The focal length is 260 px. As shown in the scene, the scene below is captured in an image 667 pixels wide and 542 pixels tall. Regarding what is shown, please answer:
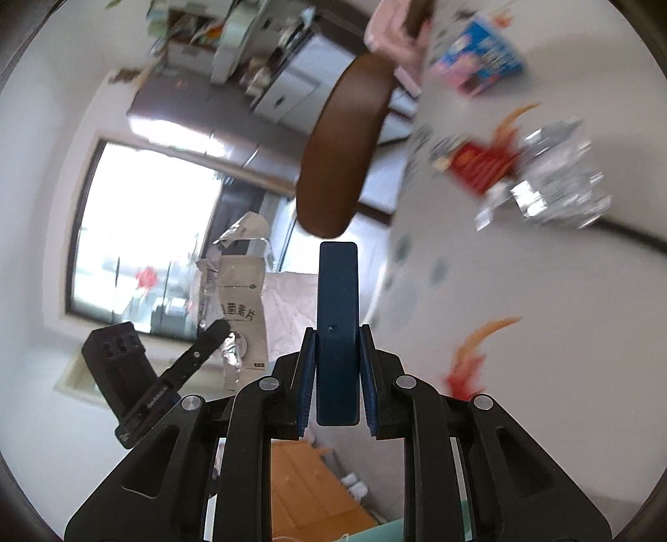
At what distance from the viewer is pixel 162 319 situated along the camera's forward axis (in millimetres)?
2087

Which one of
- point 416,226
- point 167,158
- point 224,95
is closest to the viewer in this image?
point 416,226

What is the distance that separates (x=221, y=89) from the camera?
1291mm

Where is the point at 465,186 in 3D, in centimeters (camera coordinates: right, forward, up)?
(15.1, 26.2, 10.0)

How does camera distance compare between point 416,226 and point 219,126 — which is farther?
point 219,126

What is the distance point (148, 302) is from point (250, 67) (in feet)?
7.31

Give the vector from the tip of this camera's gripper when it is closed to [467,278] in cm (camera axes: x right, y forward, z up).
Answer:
(13.5, 11.3, 3.0)

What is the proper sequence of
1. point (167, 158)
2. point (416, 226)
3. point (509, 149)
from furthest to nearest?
1. point (167, 158)
2. point (416, 226)
3. point (509, 149)

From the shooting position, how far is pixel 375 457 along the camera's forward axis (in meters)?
1.01

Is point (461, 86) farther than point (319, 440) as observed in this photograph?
No

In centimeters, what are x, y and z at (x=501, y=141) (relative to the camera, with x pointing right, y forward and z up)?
(19.1, 22.3, 15.2)

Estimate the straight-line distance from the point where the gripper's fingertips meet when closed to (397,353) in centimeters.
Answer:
19.4

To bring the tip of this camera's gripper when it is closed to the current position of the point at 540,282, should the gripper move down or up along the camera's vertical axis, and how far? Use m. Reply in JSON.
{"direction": "up", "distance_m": 0.027}

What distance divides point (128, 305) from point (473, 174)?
2764 mm

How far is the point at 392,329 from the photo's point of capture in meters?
0.31

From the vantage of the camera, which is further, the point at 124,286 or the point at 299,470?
the point at 124,286

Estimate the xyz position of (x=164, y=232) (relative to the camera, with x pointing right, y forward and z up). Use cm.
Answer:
(-167.0, 205.0, 38.4)

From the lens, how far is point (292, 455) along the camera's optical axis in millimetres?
1126

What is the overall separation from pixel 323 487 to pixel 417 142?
1.44 metres

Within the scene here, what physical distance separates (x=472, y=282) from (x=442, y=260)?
0.05 m

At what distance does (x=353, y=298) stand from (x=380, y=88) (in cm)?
53.0

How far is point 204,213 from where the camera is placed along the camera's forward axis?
7.475ft

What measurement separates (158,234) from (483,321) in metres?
2.63

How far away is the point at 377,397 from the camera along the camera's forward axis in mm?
73

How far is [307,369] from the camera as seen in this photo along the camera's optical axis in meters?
0.09

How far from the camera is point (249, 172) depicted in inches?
81.11

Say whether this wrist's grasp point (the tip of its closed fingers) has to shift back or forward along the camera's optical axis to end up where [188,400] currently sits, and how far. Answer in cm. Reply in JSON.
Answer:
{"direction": "back", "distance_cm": 6.6}
